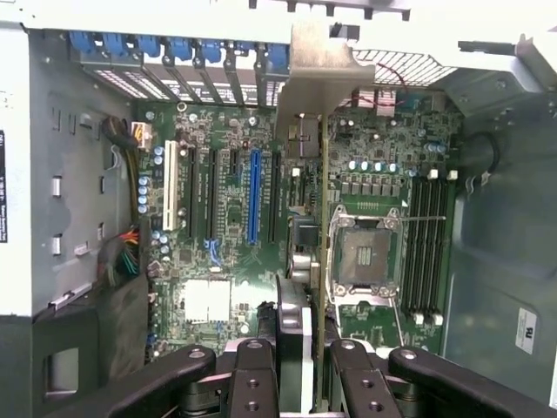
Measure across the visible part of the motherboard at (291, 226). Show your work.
Real span ≈ 30.6 cm
Edge pixels: (150, 230), (451, 223)
Span in the image = √((451 - 150)² + (230 - 223)²) = 301 px
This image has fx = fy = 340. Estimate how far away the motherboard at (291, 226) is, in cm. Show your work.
Distance from the camera = focal length · real span / span in the image = 340 · 30.6 / 301 = 34.6 cm
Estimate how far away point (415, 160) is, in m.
0.346
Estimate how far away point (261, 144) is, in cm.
33.9
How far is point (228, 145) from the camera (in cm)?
33.9
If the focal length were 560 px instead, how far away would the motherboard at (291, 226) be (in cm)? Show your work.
Distance from the camera = focal length · real span / span in the image = 560 · 30.6 / 301 = 56.9 cm
